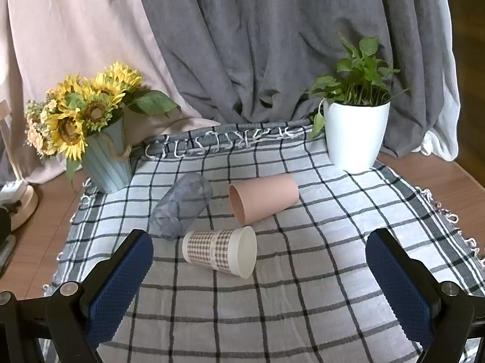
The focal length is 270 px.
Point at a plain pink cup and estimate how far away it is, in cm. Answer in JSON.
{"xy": [261, 197], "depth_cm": 44.0}
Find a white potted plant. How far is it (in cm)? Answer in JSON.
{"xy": [356, 98], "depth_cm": 51.0}
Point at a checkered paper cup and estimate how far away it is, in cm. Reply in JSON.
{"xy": [227, 251], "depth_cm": 34.0}
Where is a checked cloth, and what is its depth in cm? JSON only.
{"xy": [300, 342], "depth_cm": 27.2}
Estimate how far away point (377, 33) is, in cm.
51.3
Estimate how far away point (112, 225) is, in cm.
47.8
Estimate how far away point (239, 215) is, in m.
0.476
